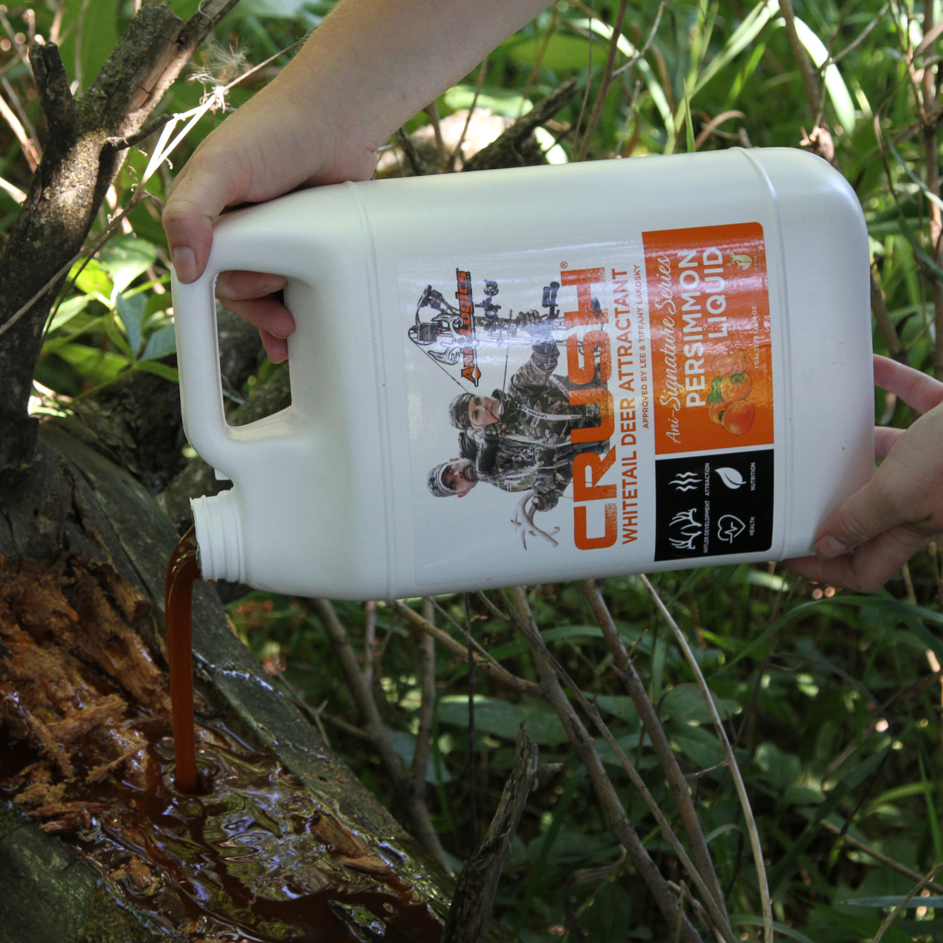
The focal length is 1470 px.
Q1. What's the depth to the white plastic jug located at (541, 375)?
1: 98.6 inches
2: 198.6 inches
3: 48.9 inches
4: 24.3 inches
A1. 4

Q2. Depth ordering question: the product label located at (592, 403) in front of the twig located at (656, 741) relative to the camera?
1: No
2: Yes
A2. 2

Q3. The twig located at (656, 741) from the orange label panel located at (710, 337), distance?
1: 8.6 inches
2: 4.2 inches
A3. 1

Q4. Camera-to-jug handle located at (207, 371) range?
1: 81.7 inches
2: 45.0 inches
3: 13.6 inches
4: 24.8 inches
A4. 4

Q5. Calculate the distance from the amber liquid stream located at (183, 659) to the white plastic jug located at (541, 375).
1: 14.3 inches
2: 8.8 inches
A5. 2

